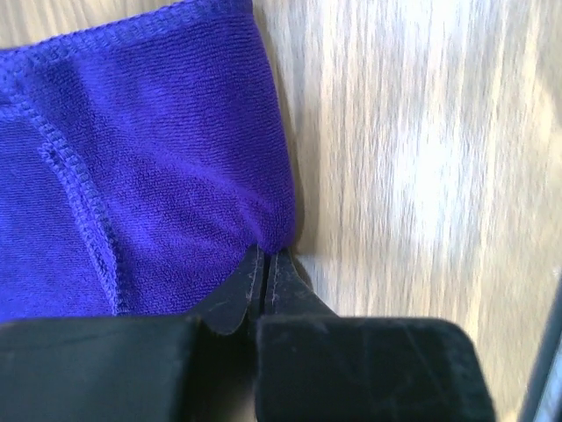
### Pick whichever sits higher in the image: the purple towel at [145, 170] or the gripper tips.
the purple towel at [145, 170]

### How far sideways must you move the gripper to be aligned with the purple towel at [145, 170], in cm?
5.2 cm to the left

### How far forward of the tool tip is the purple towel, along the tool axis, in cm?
2.3 cm

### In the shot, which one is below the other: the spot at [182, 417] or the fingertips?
the spot at [182, 417]

